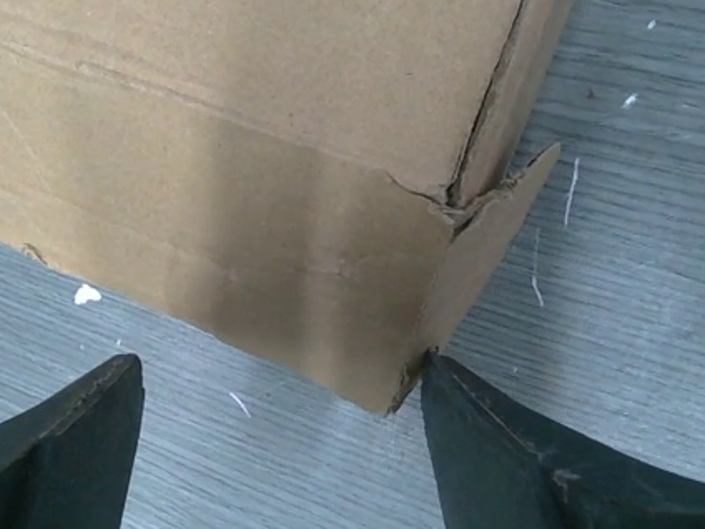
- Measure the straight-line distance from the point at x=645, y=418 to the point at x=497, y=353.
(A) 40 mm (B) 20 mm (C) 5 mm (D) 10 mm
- A
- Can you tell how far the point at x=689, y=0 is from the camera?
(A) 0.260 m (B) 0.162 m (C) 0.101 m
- B
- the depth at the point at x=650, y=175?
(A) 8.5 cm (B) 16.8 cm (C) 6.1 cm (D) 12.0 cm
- B
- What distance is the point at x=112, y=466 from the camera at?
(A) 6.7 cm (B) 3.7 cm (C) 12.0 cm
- C
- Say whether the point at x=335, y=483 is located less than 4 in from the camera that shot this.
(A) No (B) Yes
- A
